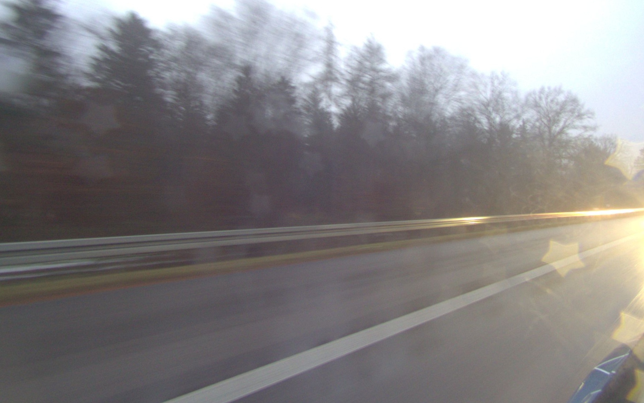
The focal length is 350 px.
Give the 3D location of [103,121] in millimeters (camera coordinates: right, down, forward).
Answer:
(-5877, -2056, 9440)

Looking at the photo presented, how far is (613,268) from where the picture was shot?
25.1 feet

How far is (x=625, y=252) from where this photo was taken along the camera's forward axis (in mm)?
9893

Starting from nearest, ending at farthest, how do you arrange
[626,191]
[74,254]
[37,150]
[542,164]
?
[74,254] → [37,150] → [626,191] → [542,164]

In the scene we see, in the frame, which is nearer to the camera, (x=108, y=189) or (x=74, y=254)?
(x=74, y=254)

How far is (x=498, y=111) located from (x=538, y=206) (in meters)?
30.7

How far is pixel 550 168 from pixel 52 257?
74.9m

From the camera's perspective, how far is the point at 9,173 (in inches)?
309

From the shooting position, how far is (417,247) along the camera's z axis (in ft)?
34.5

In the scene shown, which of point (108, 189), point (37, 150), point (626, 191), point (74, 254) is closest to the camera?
point (74, 254)

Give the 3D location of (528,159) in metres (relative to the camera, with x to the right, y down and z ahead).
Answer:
(39.28, -7.68, 66.86)

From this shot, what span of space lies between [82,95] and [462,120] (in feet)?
121

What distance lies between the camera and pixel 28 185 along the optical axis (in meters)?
8.49

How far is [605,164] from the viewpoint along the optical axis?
3056 inches

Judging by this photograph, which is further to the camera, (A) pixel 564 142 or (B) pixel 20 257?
(A) pixel 564 142

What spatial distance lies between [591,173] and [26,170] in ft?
306

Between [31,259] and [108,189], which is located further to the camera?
[108,189]

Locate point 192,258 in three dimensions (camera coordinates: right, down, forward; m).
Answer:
(-3.88, 1.63, 10.63)

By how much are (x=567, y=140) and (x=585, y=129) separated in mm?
5852

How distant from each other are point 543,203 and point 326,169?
26566mm

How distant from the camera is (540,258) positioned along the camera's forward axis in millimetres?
8889

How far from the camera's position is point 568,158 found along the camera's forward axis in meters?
57.2

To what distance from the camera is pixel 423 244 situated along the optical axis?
36.9 ft
